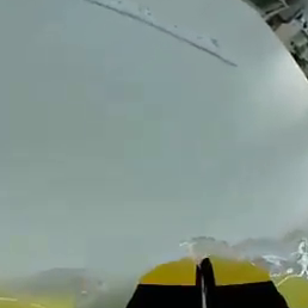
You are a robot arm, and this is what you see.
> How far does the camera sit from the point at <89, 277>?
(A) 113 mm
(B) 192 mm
(A)
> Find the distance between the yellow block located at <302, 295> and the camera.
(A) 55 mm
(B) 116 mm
(B)
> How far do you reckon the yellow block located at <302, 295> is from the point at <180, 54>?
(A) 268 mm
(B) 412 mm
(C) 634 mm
(A)
